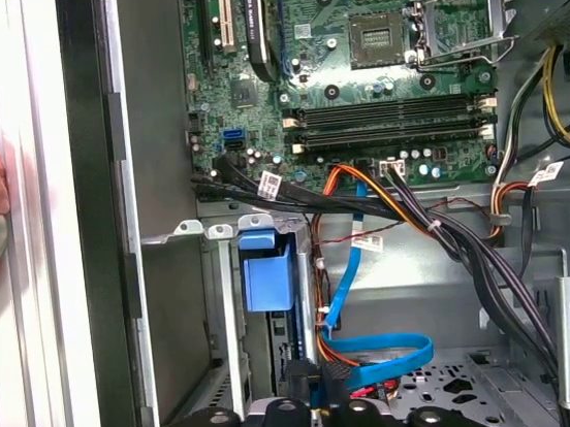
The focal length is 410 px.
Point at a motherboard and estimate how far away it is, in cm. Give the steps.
Position in the image: (308, 77)
Edges: (186, 80), (496, 80)
Size in the image = 496 - 186 = 310 px
True size ≈ 24.9 cm
Depth = focal length * true size / size in the image = 410 * 24.9 / 310 = 32.9 cm
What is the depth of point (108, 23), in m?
0.194
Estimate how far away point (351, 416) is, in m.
0.109
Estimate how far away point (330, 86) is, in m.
0.331
